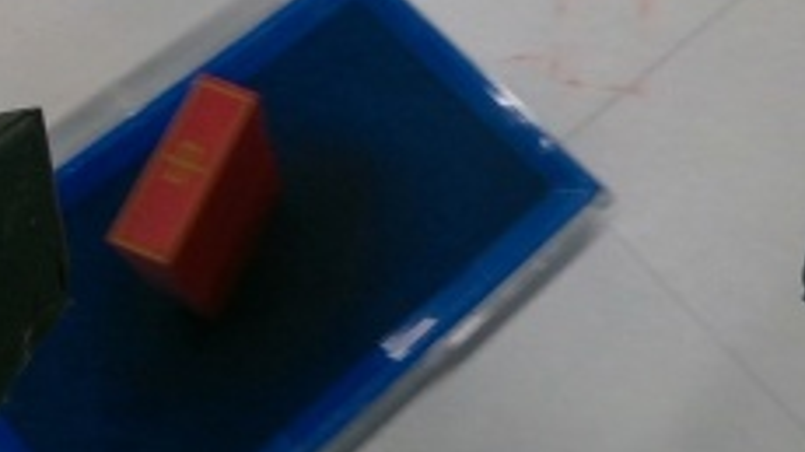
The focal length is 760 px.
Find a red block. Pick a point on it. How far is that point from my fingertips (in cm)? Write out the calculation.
Where the fingertips would meet: at (418, 174), depth ≈ 10.8 cm
Red block: at (190, 197), depth ≈ 12.1 cm
Ahead = object depth - fingertip depth = 12.1 - 10.8 = 1.3 cm
Right of the fingertips ≈ -3.6 cm
Down from the fingertips ≈ 0.3 cm
Total distance = √(ahead² + right² + down²) = √(1.3² + (-3.6)² + 0.3²) = 3.8 cm
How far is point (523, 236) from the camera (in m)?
0.162
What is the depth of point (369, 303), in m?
0.157
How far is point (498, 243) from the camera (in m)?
0.162
